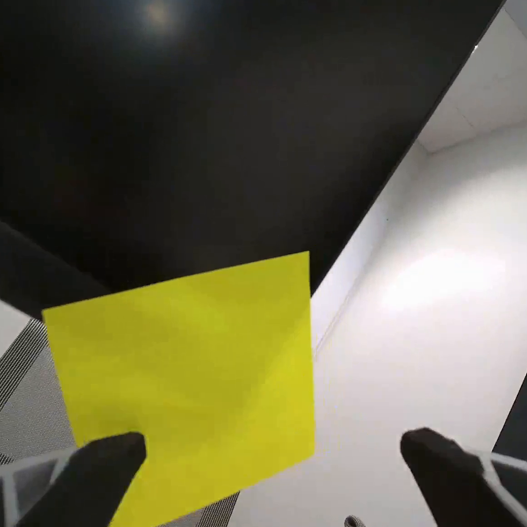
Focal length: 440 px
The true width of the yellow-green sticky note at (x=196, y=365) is 0.074 m.
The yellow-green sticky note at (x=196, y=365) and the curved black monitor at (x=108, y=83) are 0.072 m apart.
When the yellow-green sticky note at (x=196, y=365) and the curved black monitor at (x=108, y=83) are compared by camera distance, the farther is the yellow-green sticky note.
